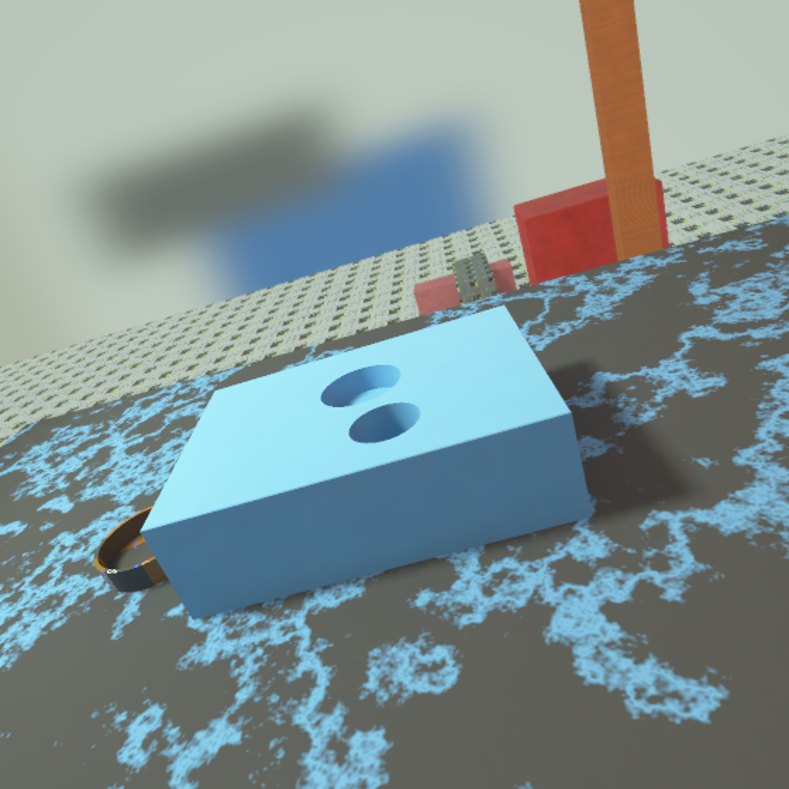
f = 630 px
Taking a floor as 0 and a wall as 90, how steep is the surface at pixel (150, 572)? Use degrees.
88°
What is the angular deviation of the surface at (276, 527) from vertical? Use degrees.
0°
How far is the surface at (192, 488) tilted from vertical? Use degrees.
90°
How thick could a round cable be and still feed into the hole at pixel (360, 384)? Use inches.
2 inches
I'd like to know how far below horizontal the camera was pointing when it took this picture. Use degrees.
25°
